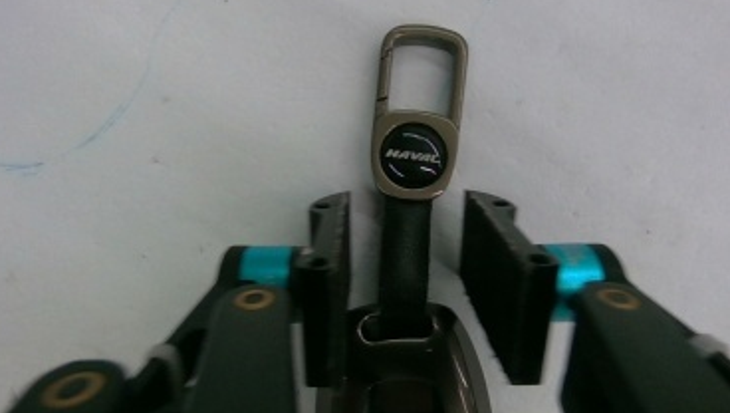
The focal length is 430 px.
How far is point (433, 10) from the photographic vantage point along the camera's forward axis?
110 millimetres

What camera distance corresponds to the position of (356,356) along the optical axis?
0.08 meters

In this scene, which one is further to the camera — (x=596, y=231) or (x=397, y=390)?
(x=596, y=231)

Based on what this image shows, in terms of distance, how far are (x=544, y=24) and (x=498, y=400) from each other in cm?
9.7

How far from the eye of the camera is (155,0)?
111 mm

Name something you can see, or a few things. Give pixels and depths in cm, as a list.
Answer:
- key fob (415,157): 9.9 cm

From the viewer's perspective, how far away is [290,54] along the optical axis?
110 mm

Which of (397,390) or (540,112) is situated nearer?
(397,390)

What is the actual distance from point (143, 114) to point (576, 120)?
0.11 meters

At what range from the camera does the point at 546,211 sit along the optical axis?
0.11 meters

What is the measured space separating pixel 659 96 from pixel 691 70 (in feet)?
0.03

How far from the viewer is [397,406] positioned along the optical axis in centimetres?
8.0

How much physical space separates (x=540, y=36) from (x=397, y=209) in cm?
6.1

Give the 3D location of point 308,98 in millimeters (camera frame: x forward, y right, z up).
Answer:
(110, -14, 28)

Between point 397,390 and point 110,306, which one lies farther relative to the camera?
point 110,306

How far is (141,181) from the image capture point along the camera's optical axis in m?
0.11

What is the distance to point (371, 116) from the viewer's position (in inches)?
4.34

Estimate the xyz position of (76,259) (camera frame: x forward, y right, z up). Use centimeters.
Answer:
(11.1, -7.5, -1.4)
